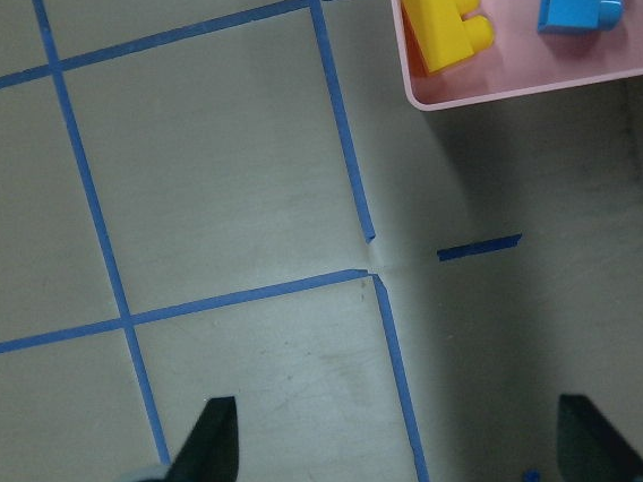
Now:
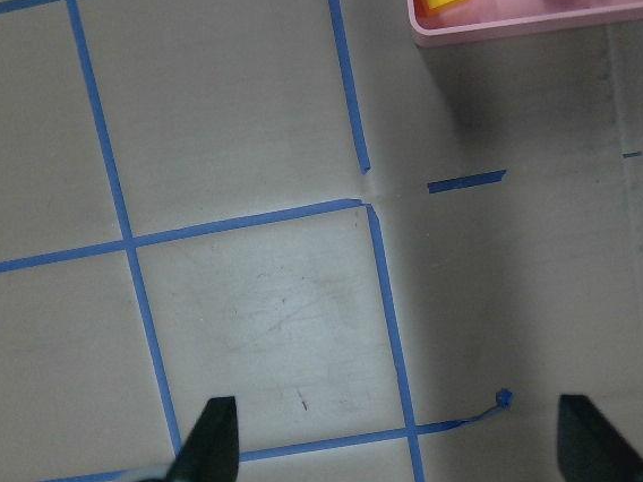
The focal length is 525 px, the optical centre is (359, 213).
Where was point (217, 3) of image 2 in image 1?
[208, 72]
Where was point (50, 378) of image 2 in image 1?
[52, 462]
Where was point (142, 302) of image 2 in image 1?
[142, 383]
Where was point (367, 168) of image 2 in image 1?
[371, 236]
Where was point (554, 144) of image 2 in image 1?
[573, 205]
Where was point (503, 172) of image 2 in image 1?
[518, 236]
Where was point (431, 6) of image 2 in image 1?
[432, 69]
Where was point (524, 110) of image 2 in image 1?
[539, 170]
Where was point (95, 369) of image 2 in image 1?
[97, 452]
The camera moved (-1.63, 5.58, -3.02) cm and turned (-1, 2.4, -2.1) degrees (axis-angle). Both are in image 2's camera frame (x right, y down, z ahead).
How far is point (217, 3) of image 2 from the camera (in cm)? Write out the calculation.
Match in image 1: (208, 72)
Lens distortion: small
Corrected for the turn = (208, 72) rotated by (1, -2.4, 2.1) degrees = (189, 54)
Parallax in y = 54 - 3 = 51 px
Pixels from centre = 54 - 213 = -159 px
Depth = (focal length * move down - pixels from centre * move ahead) / parallax = (525 * 5.58 - (-159) * (-3.02)) / 51 = (2929.5 - 480.18) / 51 = 2449.32 / 51 = 48.0 cm
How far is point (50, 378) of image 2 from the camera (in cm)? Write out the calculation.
Match in image 1: (52, 462)
Lens distortion: small
Corrected for the turn = (52, 462) rotated by (1, -2.4, 2.1) degrees = (15, 445)
Parallax in y = 445 - 378 = 67 px
Pixels from centre = 445 - 213 = 232 px
Depth = (focal length * move down - pixels from centre * move ahead) / parallax = (525 * 5.58 - 232 * (-3.02)) / 67 = (2929.5 - (-700.64)) / 67 = 3630.14 / 67 = 54.2 cm
